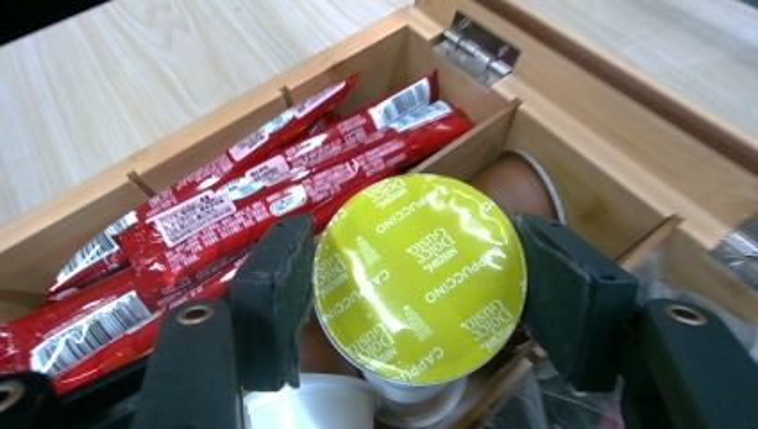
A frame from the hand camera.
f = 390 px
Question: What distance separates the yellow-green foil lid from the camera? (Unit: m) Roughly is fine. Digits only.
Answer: 0.08

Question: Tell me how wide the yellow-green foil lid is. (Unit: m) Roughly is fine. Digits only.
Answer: 0.05

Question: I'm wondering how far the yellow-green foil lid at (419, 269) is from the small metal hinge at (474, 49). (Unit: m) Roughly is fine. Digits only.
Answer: 0.13

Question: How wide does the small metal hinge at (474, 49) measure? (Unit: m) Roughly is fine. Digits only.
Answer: 0.02

